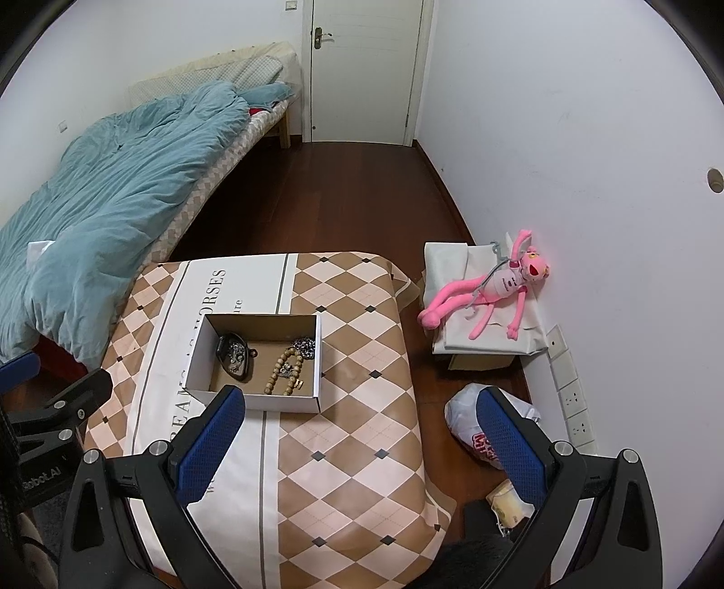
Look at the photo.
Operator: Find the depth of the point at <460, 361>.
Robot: roughly 77.0 centimetres
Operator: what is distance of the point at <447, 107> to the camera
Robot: roughly 128.0 centimetres
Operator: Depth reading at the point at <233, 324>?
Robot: roughly 38.1 centimetres
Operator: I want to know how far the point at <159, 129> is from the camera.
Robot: roughly 99.8 centimetres
